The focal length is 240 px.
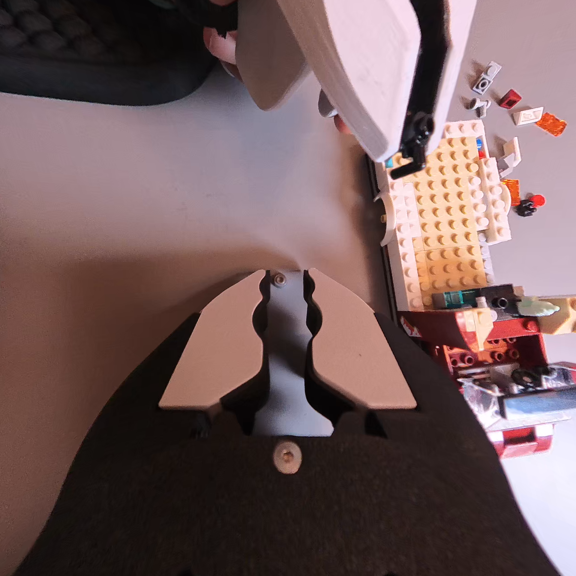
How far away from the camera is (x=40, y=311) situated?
144 millimetres

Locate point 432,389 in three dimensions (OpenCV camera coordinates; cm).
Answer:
(4.0, 2.8, 6.7)

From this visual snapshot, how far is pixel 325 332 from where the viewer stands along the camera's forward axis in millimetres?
86

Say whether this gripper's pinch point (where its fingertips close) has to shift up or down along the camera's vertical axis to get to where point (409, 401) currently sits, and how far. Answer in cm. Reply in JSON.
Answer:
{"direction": "down", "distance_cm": 3.8}

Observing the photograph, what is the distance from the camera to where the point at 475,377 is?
0.121 m

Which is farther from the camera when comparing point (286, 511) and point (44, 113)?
point (44, 113)

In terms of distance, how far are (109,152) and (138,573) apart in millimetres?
196

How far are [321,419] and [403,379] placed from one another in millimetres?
93

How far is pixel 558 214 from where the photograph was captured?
16.1cm

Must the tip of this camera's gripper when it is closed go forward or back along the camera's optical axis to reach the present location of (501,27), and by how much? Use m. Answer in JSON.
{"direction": "forward", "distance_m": 0.026}

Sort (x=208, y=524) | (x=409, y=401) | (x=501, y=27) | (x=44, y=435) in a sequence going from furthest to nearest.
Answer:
(x=501, y=27), (x=44, y=435), (x=409, y=401), (x=208, y=524)

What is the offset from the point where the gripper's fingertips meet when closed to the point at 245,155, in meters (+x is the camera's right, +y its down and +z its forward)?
(-0.027, -0.078, 0.012)

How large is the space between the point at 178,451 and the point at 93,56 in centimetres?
20.7

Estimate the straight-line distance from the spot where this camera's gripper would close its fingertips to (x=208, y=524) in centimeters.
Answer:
11.5

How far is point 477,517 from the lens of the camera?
1.65 inches

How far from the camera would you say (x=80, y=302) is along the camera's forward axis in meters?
0.145

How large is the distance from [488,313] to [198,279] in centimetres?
14.7

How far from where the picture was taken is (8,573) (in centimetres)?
13.1

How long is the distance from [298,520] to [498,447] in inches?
4.77

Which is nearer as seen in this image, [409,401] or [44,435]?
[409,401]

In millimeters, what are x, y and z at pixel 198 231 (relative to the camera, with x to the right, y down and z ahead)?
(-56, -36, 152)

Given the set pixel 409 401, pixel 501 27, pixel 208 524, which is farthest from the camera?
pixel 501 27

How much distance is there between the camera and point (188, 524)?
0.041 meters

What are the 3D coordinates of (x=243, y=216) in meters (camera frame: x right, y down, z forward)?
(-0.028, -0.045, 0.153)

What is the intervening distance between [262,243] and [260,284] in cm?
4.7

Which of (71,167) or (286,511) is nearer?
(286,511)

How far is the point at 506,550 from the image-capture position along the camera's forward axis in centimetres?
3.9
